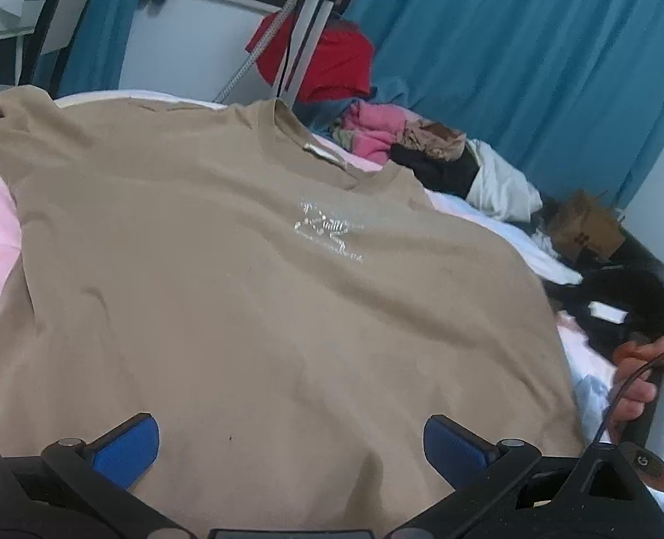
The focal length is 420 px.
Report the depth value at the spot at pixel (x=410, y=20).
Around 131.4 cm.
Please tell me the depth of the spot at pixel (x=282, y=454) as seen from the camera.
Around 16.8 cm.
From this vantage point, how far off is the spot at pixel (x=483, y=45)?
Around 139.5 cm.
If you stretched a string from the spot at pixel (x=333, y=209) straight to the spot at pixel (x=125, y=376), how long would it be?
Around 23.5 cm.
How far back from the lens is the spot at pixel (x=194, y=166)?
Around 33.9 cm.
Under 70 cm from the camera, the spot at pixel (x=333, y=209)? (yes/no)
Yes.
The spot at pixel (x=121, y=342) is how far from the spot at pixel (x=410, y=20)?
Around 154.0 cm.
